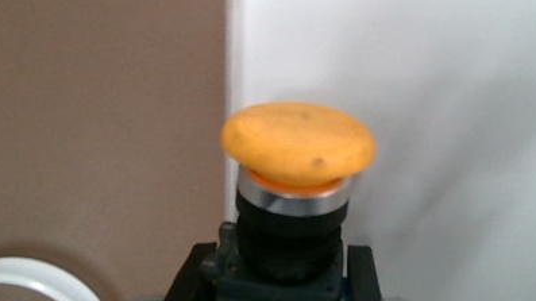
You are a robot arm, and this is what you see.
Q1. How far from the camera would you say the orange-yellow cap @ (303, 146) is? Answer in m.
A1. Estimated at 0.130 metres.

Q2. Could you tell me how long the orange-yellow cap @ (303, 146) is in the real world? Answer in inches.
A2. I make the orange-yellow cap @ (303, 146) about 1.5 inches.

